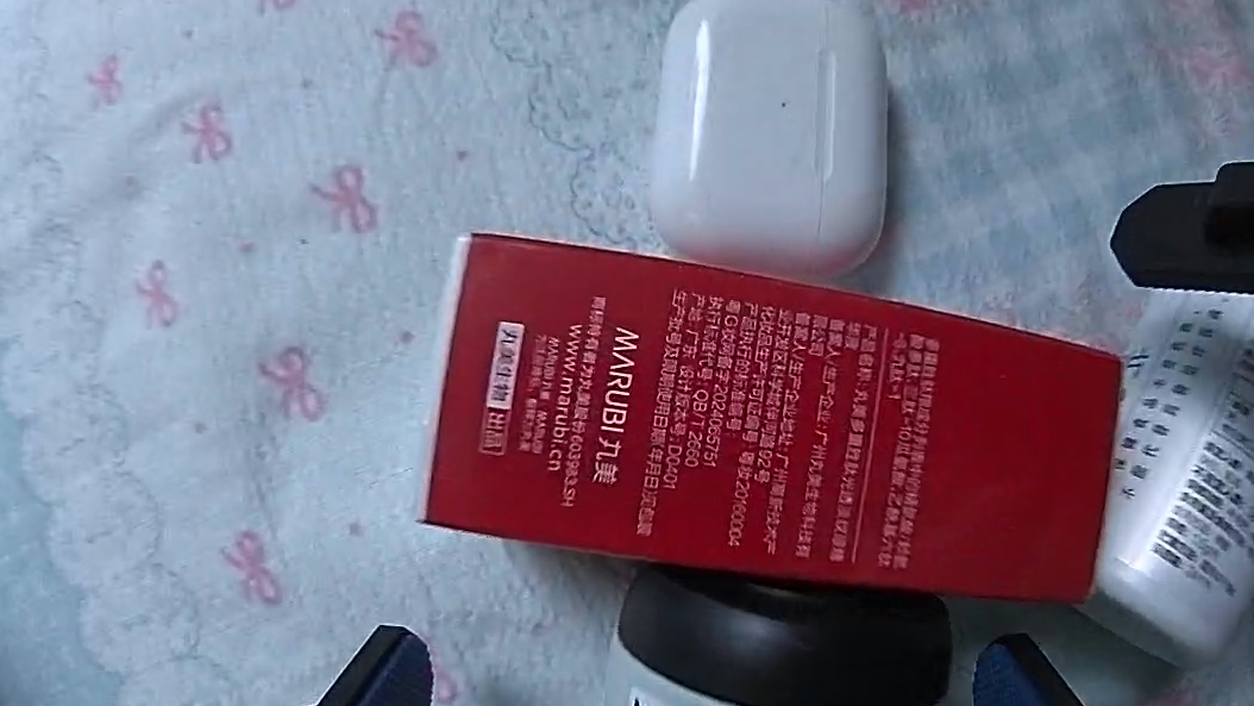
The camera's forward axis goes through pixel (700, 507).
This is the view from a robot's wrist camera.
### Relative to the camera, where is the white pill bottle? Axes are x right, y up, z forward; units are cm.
(8.3, -0.5, 9.9)

